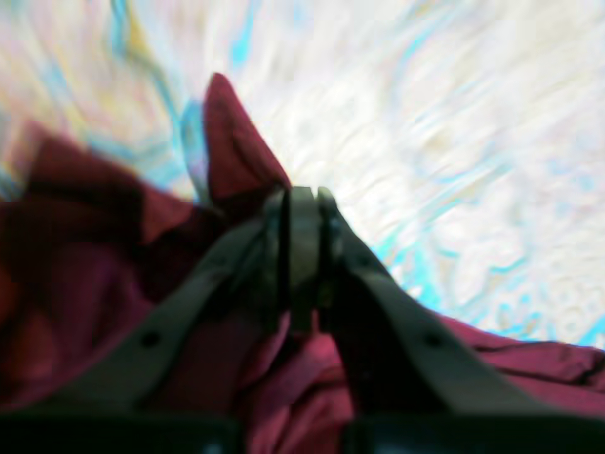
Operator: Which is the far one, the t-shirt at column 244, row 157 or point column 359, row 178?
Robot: Point column 359, row 178
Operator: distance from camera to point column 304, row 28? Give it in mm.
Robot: 162 mm
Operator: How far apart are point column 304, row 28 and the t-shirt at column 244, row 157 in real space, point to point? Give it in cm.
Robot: 6.9 cm
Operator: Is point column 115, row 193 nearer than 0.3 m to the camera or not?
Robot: Yes
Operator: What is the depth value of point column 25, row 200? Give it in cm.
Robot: 12.7 cm
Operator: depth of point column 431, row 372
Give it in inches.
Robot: 2.3 in
